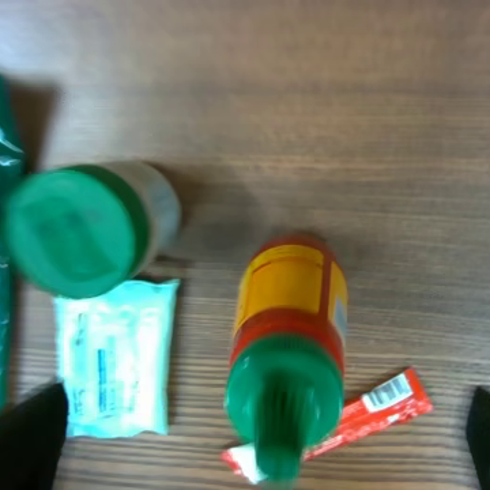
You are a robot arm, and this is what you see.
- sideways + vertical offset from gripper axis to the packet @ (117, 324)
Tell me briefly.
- It's 10.1 centimetres to the left and 10.0 centimetres down.
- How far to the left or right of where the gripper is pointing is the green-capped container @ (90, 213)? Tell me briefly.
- From here, 8.6 centimetres to the left.
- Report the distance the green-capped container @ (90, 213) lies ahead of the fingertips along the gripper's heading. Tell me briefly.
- About 12.7 centimetres.
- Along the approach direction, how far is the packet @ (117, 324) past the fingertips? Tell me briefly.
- 17.3 centimetres more.
